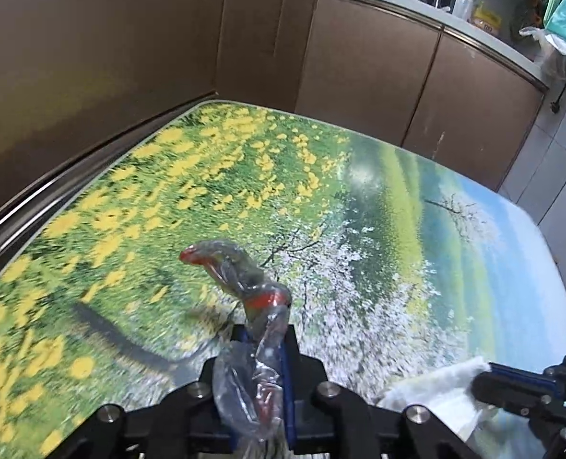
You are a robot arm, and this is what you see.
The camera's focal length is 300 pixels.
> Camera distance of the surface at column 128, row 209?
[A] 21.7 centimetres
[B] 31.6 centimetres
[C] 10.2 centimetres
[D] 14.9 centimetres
A
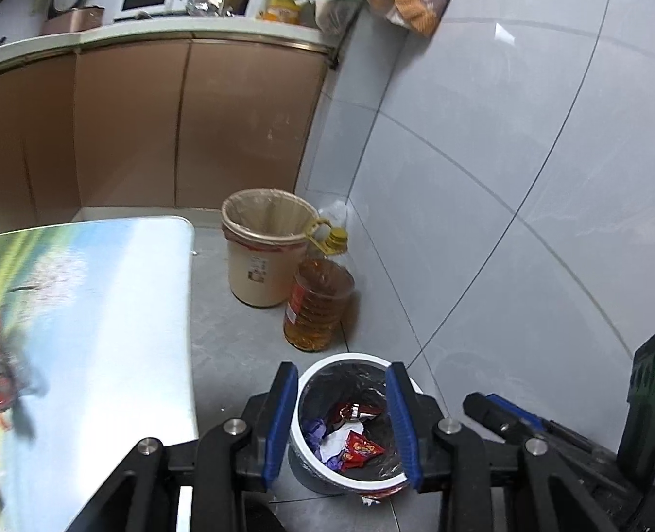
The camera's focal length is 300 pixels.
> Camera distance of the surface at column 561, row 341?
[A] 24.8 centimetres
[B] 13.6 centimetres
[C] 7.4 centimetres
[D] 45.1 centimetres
A
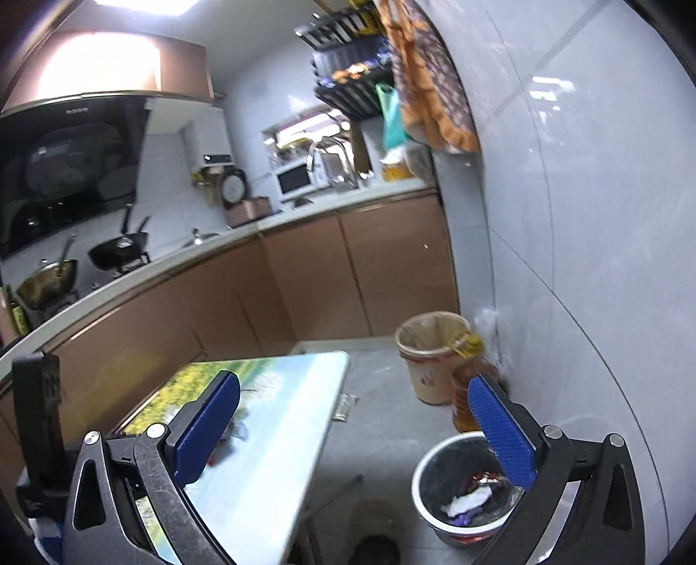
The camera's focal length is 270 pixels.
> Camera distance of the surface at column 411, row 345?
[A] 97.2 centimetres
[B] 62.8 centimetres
A
